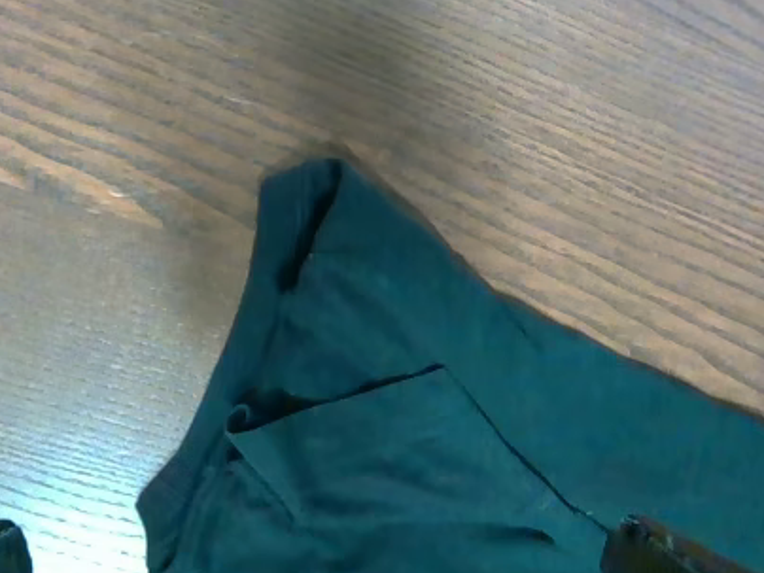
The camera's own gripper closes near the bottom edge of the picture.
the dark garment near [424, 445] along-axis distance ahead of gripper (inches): 7
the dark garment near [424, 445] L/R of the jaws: right
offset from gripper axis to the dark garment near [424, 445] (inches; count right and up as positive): [2, -4]
